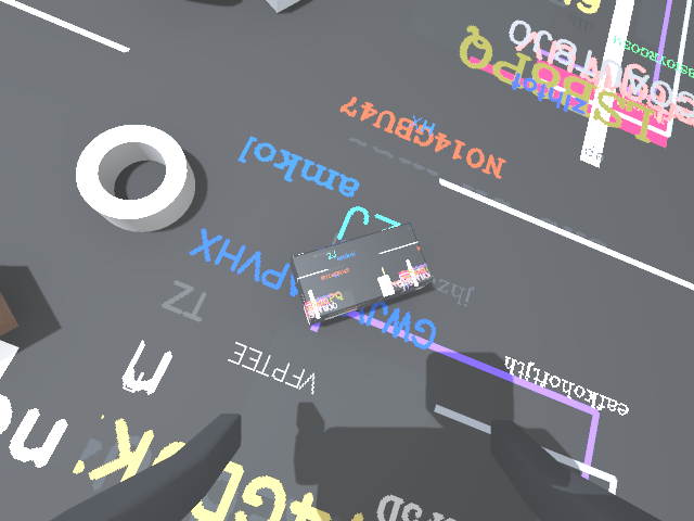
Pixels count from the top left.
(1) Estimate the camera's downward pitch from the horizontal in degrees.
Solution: 73°
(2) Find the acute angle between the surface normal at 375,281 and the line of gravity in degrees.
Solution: 0°
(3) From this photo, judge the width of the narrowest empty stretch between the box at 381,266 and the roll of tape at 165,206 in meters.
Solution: 0.064 metres
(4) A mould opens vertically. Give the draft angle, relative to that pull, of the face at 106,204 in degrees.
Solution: 90°
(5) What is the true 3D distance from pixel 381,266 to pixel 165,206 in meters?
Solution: 0.110 metres
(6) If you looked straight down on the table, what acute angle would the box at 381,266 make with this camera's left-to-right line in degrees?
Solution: 19°
